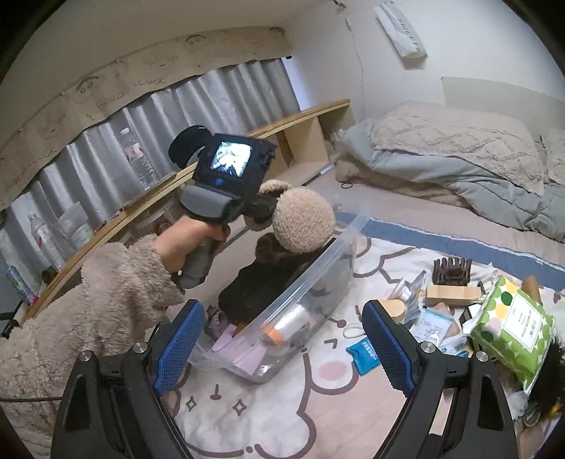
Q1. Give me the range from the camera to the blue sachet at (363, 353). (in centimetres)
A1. The camera is 32.3 centimetres from the blue sachet at (363, 353).

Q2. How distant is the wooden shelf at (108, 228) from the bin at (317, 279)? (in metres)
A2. Just about 0.591 metres.

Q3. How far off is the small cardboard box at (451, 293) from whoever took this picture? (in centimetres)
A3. About 30.8 centimetres.

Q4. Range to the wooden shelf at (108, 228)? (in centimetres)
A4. About 47.6 centimetres from the camera.

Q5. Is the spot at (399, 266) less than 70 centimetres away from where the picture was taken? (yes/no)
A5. Yes

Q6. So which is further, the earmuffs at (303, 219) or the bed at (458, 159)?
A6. It's the bed.

